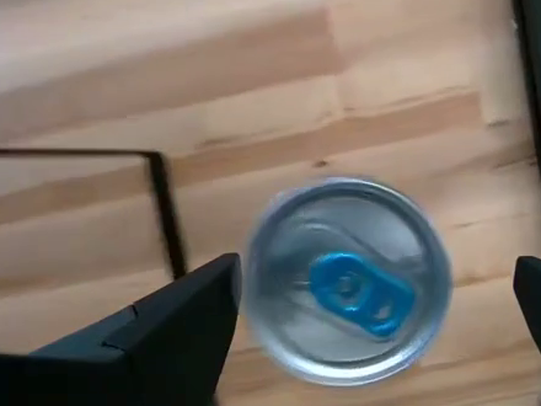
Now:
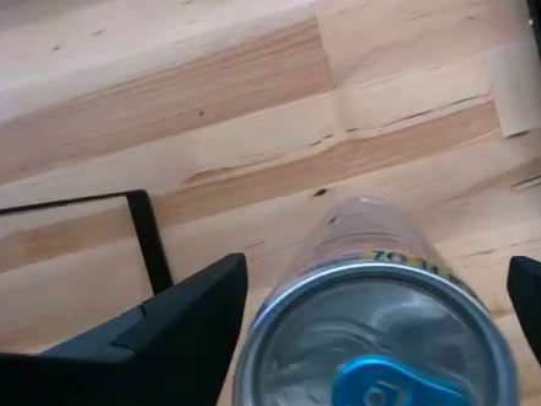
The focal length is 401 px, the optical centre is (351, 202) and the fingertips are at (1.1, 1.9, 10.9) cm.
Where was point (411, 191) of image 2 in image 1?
[401, 167]
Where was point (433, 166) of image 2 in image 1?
[421, 146]
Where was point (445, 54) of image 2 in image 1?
[438, 47]
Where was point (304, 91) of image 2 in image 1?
[310, 72]
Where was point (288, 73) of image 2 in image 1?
[297, 55]
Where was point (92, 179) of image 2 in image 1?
[114, 136]
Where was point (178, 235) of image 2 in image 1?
[190, 195]
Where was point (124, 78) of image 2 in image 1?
[150, 49]
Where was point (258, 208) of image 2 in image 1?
[264, 175]
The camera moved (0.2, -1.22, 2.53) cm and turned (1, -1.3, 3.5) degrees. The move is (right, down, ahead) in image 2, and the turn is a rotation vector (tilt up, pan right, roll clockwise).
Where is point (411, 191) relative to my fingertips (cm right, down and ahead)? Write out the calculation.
In image 1: (401, 167)
Lens distortion: small
Corrected for the turn = (401, 167) rotated by (-1, 1.3, -3.5) degrees = (408, 171)
Disparity in y = 171 − 191 = -20 px
Pixels from centre = 171 − 202 = -31 px
Depth = (focal length × move down − pixels from centre × move ahead) ÷ disparity = (401 × (-1.22) − (-31) × 2.53) ÷ (-20) = (-489.22 − (-78.43)) ÷ (-20) = -410.79 ÷ (-20) = 20.5 cm
Right of the camera = (x − centre x) × depth ÷ focal length = (411 − 351) × 20.5 ÷ 401 = 3.1 cm
Down from the camera = (y − centre y) × depth ÷ focal length = (191 − 202) × 20.5 ÷ 401 = -0.6 cm
From the fingertips = (right, down, depth) − fingertips = (3.1, -0.6, 20.5) − (1.1, 1.9, 10.9) = (2.0, -2.5, 9.6) cm
Would the fingertips close on that exact spot? no
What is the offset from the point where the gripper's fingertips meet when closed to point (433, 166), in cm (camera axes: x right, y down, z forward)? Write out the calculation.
In image 1: (421, 146)
Lens distortion: small
Corrected for the turn = (421, 146) rotated by (-1, 1.3, -3.5) degrees = (427, 148)
Disparity in y = 148 − 166 = -18 px
Pixels from centre = 148 − 202 = -54 px
Depth = (focal length × move down − pixels from centre × move ahead) ÷ disparity = (401 × (-1.22) − (-54) × 2.53) ÷ (-18) = (-489.22 − (-136.62)) ÷ (-18) = -352.6 ÷ (-18) = 19.6 cm
Right of the camera = (x − centre x) × depth ÷ focal length = (433 − 351) × 19.6 ÷ 401 = 4.0 cm
Down from the camera = (y − centre y) × depth ÷ focal length = (166 − 202) × 19.6 ÷ 401 = -1.8 cm
From the fingertips = (right, down, depth) − fingertips = (4.0, -1.8, 19.6) − (1.1, 1.9, 10.9) = (2.9, -3.7, 8.7) cm
Would the fingertips close on that exact spot? no
